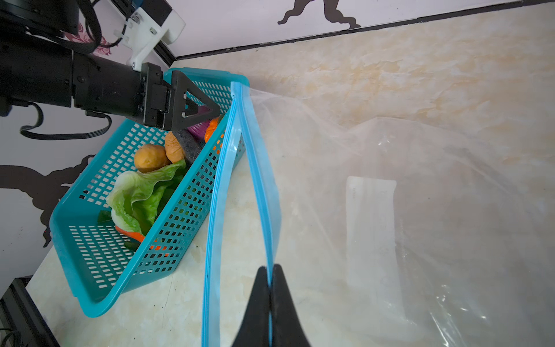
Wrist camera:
From where the camera is, is the zip-top bag @ (435, 195) the more distant one compared to point (455, 69)? Answer yes or no.
no
How far does the camera sit from point (74, 34)?
187 millimeters
What's the depth to point (288, 266)?
259 millimeters
distance camera point (352, 305)
219 millimeters
Can you tell if point (454, 60) is closer to the camera than point (401, 13)? Answer yes or no.
yes
What is the distance between point (352, 305) and the zip-top bag @ (435, 195), measured point to point?
157 millimeters
distance camera point (407, 275)
213 millimeters
